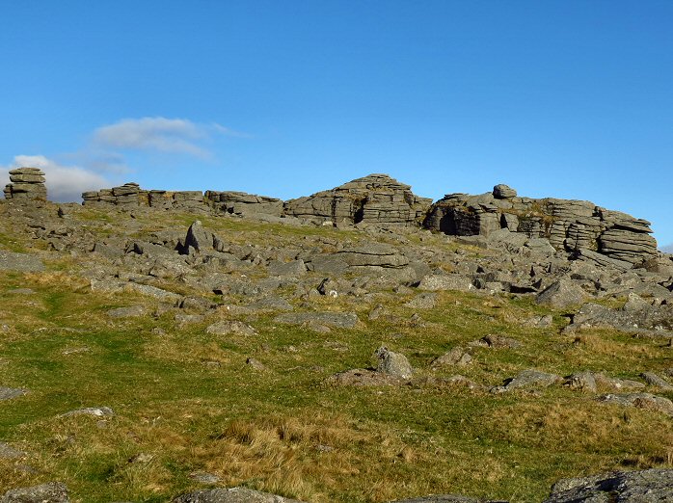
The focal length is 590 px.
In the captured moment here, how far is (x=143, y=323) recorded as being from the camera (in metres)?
34.3

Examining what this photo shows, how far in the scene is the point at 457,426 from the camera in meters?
20.5

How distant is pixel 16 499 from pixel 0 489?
1.95 feet

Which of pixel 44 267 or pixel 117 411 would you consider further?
pixel 44 267

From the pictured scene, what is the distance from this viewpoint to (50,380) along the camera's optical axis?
2344cm

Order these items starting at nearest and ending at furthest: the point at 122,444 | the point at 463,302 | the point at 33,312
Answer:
the point at 122,444 < the point at 33,312 < the point at 463,302

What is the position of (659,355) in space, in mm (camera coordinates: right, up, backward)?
(18061, -5787, -33188)

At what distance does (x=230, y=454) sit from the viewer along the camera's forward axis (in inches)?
632

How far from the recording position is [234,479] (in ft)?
47.5

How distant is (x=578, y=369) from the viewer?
2988 centimetres

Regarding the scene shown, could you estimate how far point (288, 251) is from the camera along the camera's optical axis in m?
65.7

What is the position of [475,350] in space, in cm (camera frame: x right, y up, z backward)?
(746, -529, -3184)

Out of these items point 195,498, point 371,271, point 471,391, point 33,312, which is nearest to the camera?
point 195,498

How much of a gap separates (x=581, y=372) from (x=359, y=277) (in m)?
27.4

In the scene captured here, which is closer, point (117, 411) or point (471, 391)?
point (117, 411)

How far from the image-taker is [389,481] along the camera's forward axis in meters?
15.0

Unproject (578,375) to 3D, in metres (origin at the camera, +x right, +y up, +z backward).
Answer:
(10.81, -5.52, -26.50)

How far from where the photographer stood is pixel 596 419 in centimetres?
2088

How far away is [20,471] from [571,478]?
13.3 m

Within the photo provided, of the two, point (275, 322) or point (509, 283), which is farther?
point (509, 283)

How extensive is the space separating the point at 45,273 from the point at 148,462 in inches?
1372

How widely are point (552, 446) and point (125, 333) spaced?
22373 mm

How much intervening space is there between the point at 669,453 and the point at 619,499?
802cm
